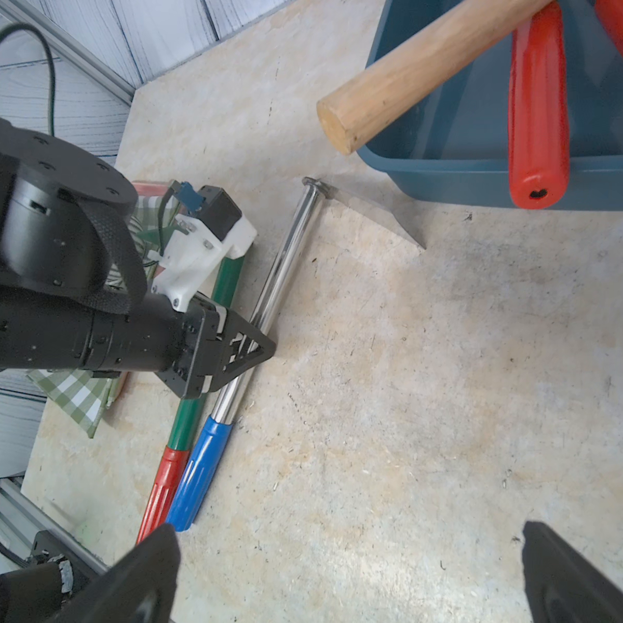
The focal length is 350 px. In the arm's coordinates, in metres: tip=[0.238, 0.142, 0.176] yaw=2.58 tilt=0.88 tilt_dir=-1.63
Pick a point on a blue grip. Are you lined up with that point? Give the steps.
Blue grip: pixel (212, 439)
Spot straight below the gripper: (481, 475)
Gap right in the image ≈ -0.246 m
Gap up in the image ≈ 0.018 m
Image right, in the arm's axes = (cos(yaw), sin(yaw)) = (cos(2.58), sin(2.58)) = (-0.846, 0.533)
Image up, in the arm's axes = (-sin(yaw), cos(yaw)) = (-0.533, -0.846)
Move = gap right × image right + gap up × image up = -0.246 × (-0.846, 0.533) + 0.018 × (-0.533, -0.846) = (0.199, -0.146) m
New position = tip + move = (0.238, 0.142) + (0.199, -0.146) = (0.437, -0.004) m
Length of the move = √(0.199² + (-0.146)²) = 0.247 m
Lined up (within 0.02 m)? 0.247 ≥ 0.02, so no
